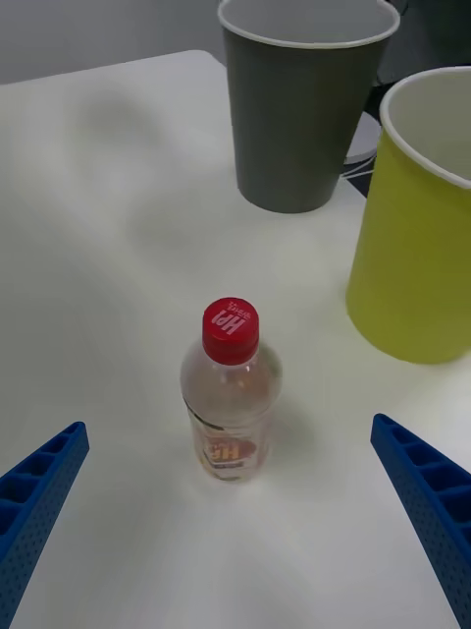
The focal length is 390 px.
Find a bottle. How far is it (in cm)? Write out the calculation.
Pixel: (230, 391)
Endpoints: (180, 379), (275, 398)
Size in the image = sqrt((275 - 180)^2 + (398 - 379)^2) = 97 px
Actual size ≈ 6.2 cm
Distance from the camera = focal length * actual size / size in the image = 390 * 6.2 / 97 = 24.9 cm
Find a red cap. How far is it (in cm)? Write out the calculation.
Pixel: (228, 330)
Endpoints: (230, 298), (230, 365)
Size in the image = 365 - 298 = 67 px
Actual size ≈ 3.6 cm
Distance from the camera = focal length * actual size / size in the image = 390 * 3.6 / 67 = 21.0 cm
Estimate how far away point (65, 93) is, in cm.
83.0
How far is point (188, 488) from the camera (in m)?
0.354
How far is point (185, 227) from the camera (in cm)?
57.3
